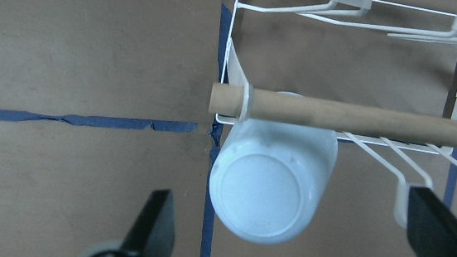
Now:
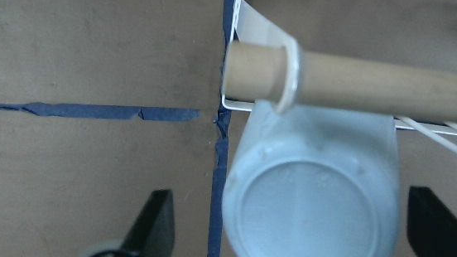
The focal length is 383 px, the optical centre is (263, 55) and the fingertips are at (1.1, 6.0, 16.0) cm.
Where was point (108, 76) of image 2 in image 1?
[128, 95]
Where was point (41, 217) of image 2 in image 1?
[70, 207]
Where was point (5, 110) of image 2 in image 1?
[48, 120]
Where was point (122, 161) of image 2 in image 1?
[136, 163]
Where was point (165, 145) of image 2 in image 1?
[170, 151]
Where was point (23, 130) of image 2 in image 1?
[61, 136]
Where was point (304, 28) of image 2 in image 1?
[280, 61]
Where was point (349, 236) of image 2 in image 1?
[286, 201]
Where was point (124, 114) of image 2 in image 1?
[139, 125]
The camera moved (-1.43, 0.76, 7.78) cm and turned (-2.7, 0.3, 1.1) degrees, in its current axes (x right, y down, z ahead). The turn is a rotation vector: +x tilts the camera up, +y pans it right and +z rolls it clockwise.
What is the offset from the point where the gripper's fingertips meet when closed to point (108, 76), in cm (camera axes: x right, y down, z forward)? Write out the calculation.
In image 1: (128, 95)
Lens distortion: small
With the camera's turn undone = (128, 95) rotated by (2.7, -0.3, -1.1) degrees = (127, 79)
Shift in x = 127 - 108 = 19 px
Pixels from centre = 127 - 263 = -136 px
Depth = (focal length × move right - pixels from centre × move ahead) / shift = (383 × (-1.43) - (-136) × 7.78) / 19 = (-547.69 - (-1058.08)) / 19 = 510.39 / 19 = 26.9 cm
Right of the camera = (x - centre x) × depth / focal length = (108 - 263) × 26.9 / 383 = -10.9 cm
Down from the camera = (y - centre y) × depth / focal length = (76 - 55) × 26.9 / 383 = 1.5 cm
Offset = (right, down, depth) - fingertips = (-10.9, 1.5, 26.9) - (1.1, 6.0, 16.0) = (-12.0, -4.5, 10.9) cm
Between the fingers? no
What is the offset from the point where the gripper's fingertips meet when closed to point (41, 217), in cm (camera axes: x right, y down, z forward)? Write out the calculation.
In image 1: (70, 207)
Lens distortion: small
With the camera's turn undone = (70, 207) rotated by (2.7, -0.3, -1.1) degrees = (74, 190)
Shift in x = 74 - 41 = 33 px
Pixels from centre = 74 - 263 = -189 px
Depth = (focal length × move right - pixels from centre × move ahead) / shift = (383 × (-1.43) - (-189) × 7.78) / 33 = (-547.69 - (-1470.42)) / 33 = 922.73 / 33 = 28.0 cm
Right of the camera = (x - centre x) × depth / focal length = (41 - 263) × 28.0 / 383 = -16.2 cm
Down from the camera = (y - centre y) × depth / focal length = (217 - 55) × 28.0 / 383 = 11.8 cm
Offset = (right, down, depth) - fingertips = (-16.2, 11.8, 28.0) - (1.1, 6.0, 16.0) = (-17.3, 5.8, 12.0) cm
Between the fingers? no
